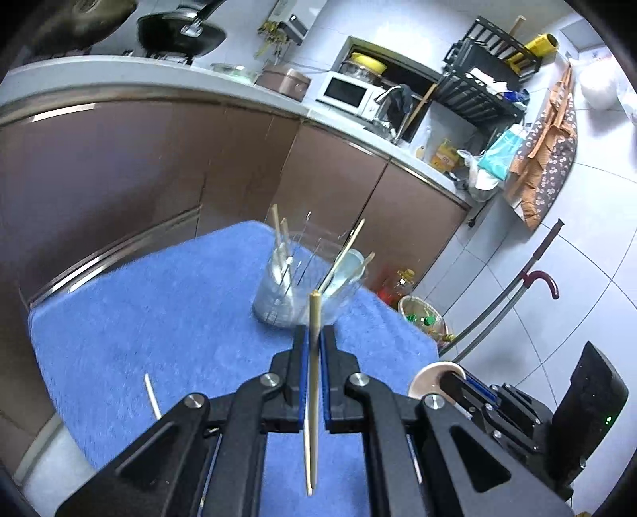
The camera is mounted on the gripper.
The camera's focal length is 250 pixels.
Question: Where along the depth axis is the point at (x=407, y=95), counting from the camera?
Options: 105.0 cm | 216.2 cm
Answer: 105.0 cm

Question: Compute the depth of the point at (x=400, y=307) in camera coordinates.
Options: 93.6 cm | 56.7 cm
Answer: 93.6 cm

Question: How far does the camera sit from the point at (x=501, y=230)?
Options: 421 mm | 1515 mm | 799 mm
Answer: 799 mm

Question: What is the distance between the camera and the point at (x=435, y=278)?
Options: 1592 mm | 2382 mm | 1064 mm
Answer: 1064 mm

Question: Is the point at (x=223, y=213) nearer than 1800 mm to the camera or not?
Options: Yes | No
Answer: Yes

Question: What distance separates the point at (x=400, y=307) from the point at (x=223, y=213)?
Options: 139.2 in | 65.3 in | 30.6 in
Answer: 30.6 in

